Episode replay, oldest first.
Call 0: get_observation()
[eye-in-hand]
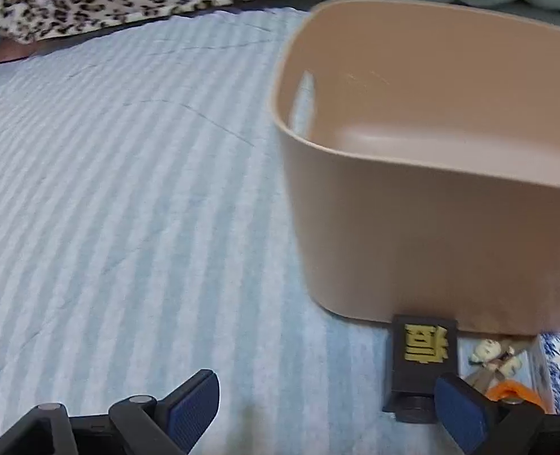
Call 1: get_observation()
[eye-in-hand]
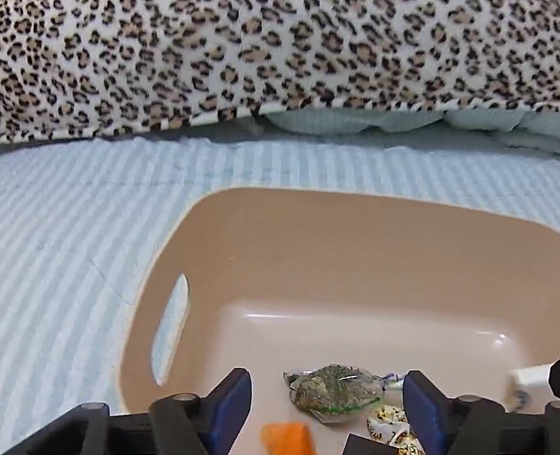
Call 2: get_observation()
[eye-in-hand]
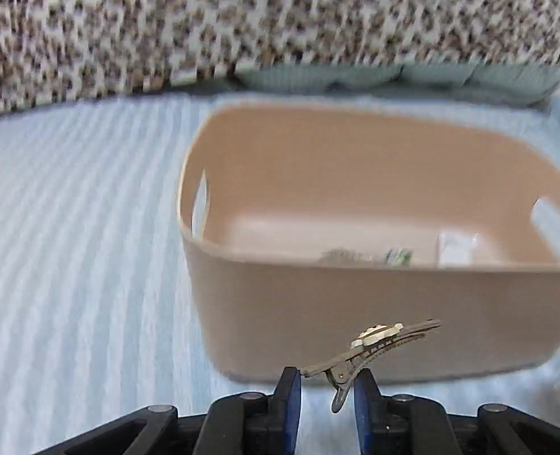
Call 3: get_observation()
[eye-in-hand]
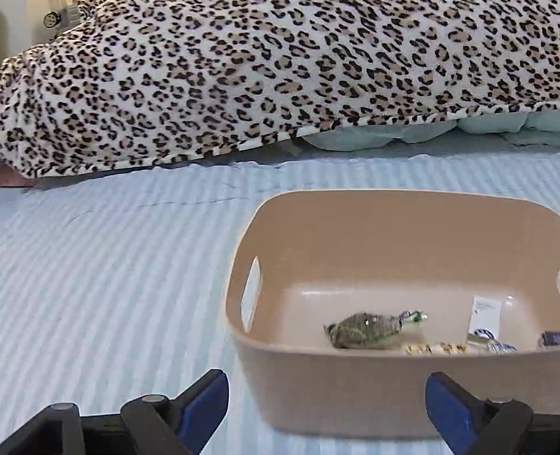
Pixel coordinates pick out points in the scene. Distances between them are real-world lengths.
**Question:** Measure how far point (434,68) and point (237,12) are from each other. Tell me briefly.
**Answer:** Roughly 327 mm in a straight line.

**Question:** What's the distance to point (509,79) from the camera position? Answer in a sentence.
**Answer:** Point (509,79) sits about 606 mm away.

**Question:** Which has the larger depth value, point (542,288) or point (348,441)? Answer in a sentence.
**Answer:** Point (542,288) is the farther one.

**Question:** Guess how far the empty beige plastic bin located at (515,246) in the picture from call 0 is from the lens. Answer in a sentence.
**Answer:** It's 136 mm away.

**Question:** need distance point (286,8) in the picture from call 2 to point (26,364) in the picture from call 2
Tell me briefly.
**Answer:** Looks like 546 mm.

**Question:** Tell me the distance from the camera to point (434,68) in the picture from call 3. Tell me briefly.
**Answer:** Estimated at 608 mm.

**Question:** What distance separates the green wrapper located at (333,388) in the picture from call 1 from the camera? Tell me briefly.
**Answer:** 256 mm, roughly.

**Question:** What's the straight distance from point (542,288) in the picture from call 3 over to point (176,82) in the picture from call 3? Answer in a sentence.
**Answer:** That's roughly 596 mm.

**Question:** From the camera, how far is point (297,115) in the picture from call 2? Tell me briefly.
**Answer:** Somewhere near 335 mm.

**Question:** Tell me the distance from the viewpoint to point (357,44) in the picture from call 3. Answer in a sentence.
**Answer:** That's 600 mm.

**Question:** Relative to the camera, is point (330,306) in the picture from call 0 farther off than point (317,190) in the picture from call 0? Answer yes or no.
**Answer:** yes

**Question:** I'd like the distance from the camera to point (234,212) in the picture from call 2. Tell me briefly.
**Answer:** Looks like 369 mm.

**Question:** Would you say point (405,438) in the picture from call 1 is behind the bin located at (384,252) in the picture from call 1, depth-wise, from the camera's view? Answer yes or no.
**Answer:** no

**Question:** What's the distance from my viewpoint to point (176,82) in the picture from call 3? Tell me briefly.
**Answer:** Approximately 647 mm.

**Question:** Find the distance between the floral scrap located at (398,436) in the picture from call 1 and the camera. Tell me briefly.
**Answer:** About 235 mm.

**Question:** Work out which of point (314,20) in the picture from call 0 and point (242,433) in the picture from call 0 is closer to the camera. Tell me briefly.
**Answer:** Going with point (242,433) in the picture from call 0.

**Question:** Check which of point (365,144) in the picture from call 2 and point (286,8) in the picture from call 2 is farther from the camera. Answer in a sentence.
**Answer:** The more distant is point (286,8) in the picture from call 2.

